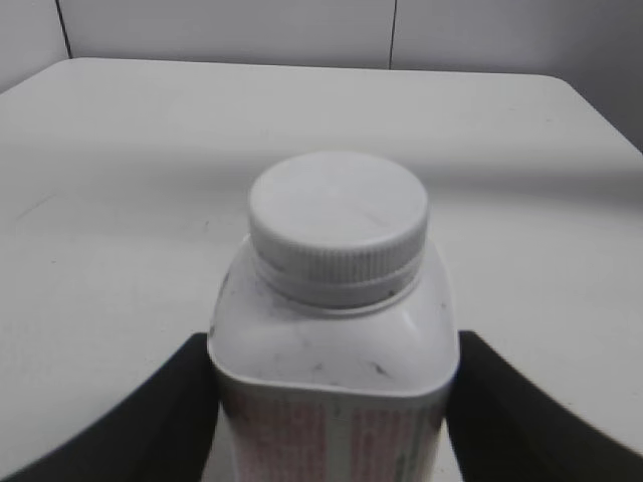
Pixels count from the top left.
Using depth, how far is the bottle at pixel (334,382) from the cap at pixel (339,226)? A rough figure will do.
0.03m.
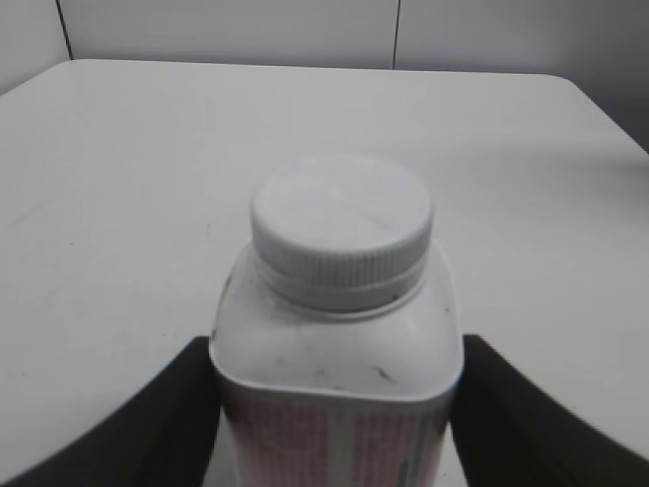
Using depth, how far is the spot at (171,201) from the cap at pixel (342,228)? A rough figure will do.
0.27m.
